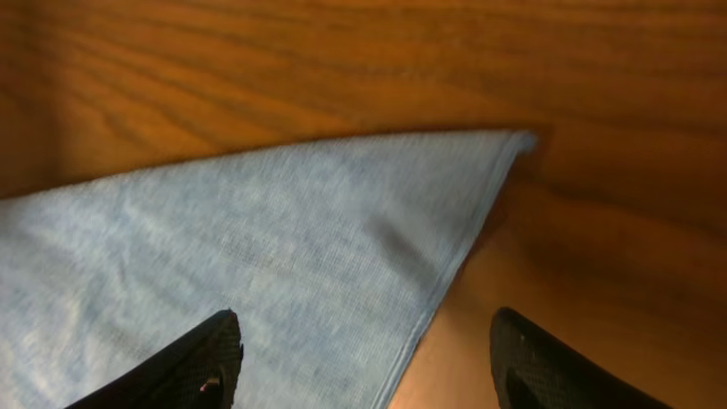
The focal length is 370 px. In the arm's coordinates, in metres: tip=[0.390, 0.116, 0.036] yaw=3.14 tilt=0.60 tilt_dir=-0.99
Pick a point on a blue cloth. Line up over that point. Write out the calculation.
Blue cloth: pixel (311, 234)
Where the gripper would land: (402, 304)
Error right in the picture ~ -0.037 m
Error up in the picture ~ 0.025 m
Picture right, in the arm's axes = (cos(yaw), sin(yaw)) = (cos(3.14), sin(3.14)) = (-1.000, 0.002)
Picture up, in the arm's axes = (-sin(yaw), cos(yaw)) = (-0.002, -1.000)
Move = error right * picture right + error up * picture up = -0.037 * (-1.000, 0.002) + 0.025 * (-0.002, -1.000) = (0.037, -0.025) m
Goal = tip + move = (0.390, 0.116) + (0.037, -0.025) = (0.427, 0.091) m
Distance to move = sqrt(0.037**2 + (-0.025)**2) = 0.045 m
Lined up before moving (within 0.02 m)? 0.045 >= 0.02, so no
